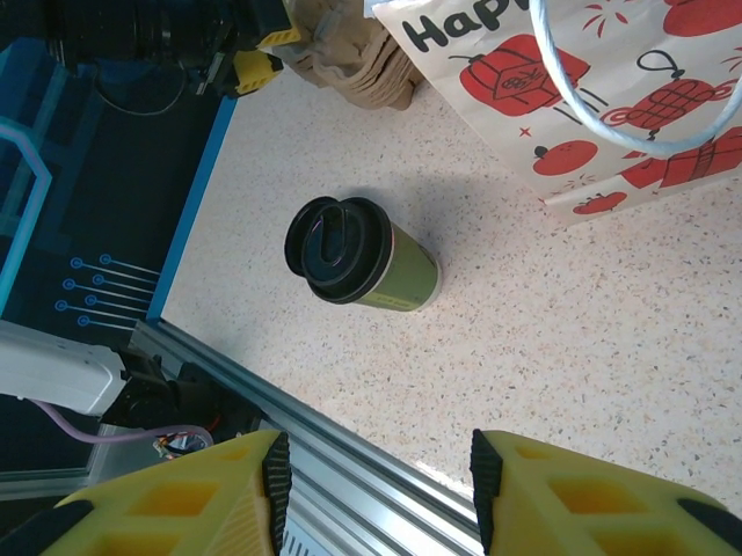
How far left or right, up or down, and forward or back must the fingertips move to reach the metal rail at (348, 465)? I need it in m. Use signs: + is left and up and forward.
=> [0.027, -0.288, 0.254]
